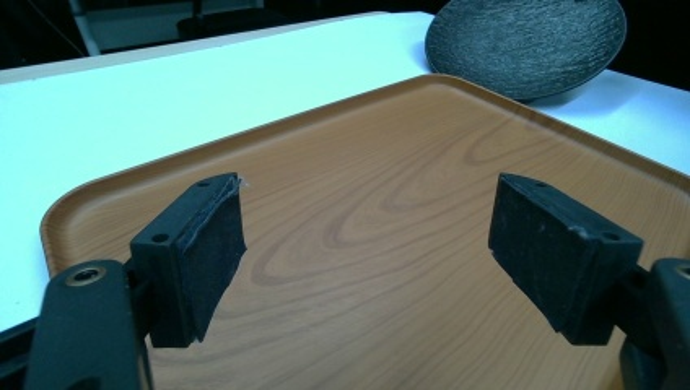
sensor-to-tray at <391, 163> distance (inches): 10.8
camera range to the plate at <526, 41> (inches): 16.3
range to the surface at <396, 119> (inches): 12.9
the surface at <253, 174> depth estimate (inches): 10.0
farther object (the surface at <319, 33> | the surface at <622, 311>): surface at <319, 33>
